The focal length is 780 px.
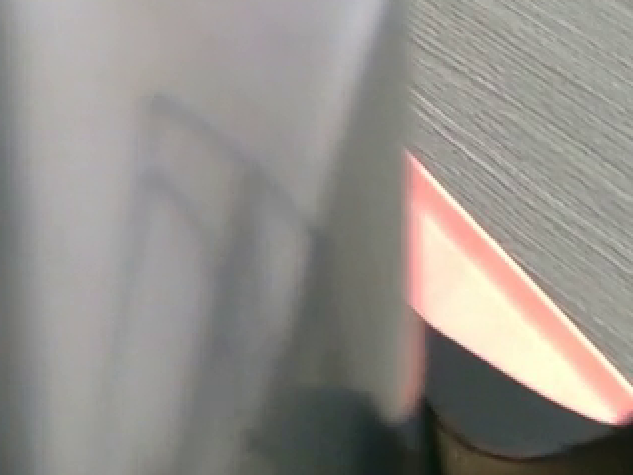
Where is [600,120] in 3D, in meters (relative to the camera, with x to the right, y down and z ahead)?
(0.116, -0.048, 0.325)

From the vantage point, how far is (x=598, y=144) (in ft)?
1.048

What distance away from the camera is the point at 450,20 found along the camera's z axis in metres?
0.342

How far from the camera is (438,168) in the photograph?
12.27 inches

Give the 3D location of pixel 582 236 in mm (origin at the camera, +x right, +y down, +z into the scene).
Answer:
(100, -1, 303)

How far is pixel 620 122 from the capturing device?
0.325 m

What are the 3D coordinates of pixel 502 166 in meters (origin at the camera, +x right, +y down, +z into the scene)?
(0.073, -0.028, 0.313)

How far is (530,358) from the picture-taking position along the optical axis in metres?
0.280

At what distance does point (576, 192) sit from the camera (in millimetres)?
310

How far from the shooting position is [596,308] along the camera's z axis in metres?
0.291

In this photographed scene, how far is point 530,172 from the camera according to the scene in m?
0.313

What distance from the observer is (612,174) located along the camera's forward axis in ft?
1.031
